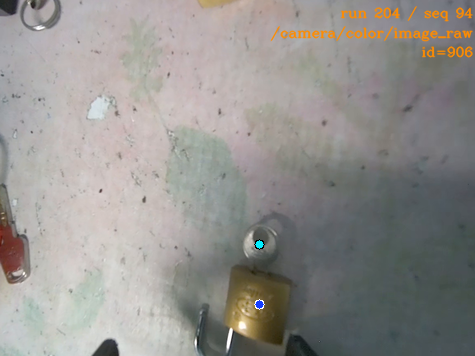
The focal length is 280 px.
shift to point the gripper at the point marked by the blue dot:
right 21 mm, up 14 mm
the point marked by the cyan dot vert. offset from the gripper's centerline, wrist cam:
up 28 mm
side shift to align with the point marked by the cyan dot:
right 22 mm
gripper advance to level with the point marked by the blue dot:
6 mm
